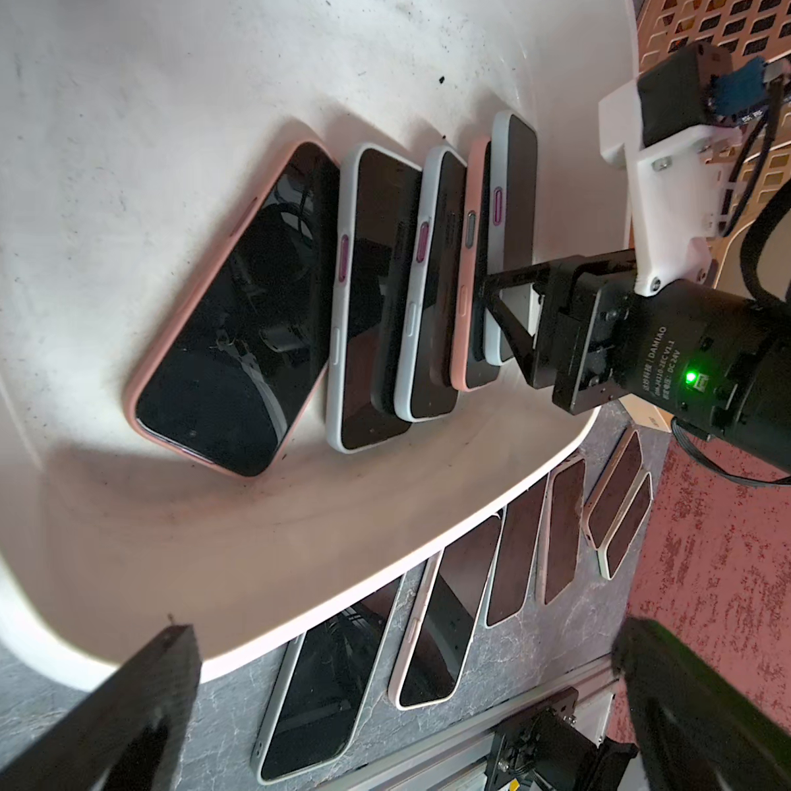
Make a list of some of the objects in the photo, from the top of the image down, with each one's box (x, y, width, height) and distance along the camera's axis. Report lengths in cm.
1. white smartphone: [483, 111, 55, 255]; 28.1 cm
2. pink smartphone: [450, 138, 50, 254]; 28.1 cm
3. pink smartphone: [124, 140, 215, 337]; 20.2 cm
4. white smartphone: [394, 144, 74, 279]; 26.9 cm
5. white smartphone: [325, 144, 96, 309]; 23.0 cm
6. white smartphone: [597, 471, 56, 109]; 60.2 cm
7. white smartphone: [484, 477, 64, 151]; 42.1 cm
8. white smartphone: [388, 515, 114, 195]; 35.0 cm
9. white smartphone: [252, 577, 149, 208]; 28.4 cm

